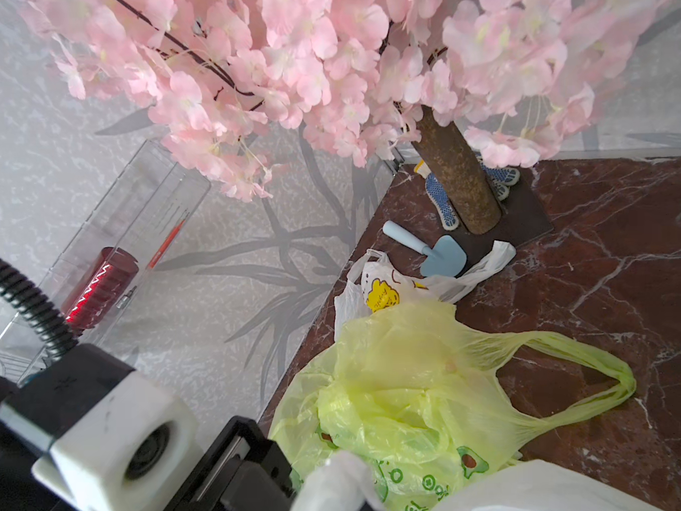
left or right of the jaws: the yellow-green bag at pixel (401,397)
right
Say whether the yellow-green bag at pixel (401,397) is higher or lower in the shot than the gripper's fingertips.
higher
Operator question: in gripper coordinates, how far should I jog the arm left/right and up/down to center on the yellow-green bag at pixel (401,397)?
6.8 cm right, then 21.7 cm down
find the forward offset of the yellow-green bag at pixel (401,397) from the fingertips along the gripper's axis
26.1 cm
